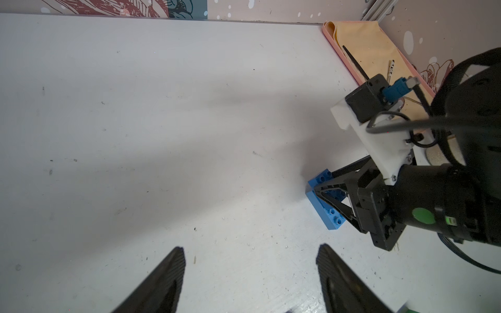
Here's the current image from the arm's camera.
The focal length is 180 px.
Give me the side offset to the blue lego brick at <331, 216>, measured from the fingertips. Use inches.

right by 4.6

How much approach distance remains between the fingertips and the blue lego brick at <331, 216> in inches? Digits only.

4.9

